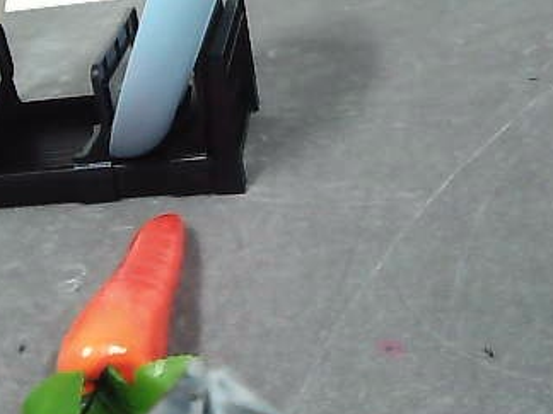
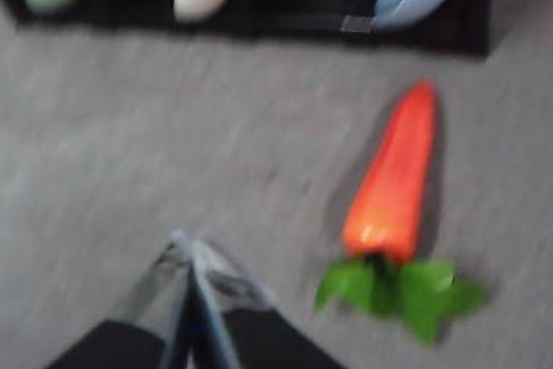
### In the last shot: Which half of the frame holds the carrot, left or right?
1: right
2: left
1

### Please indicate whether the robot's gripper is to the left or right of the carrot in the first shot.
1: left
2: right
2

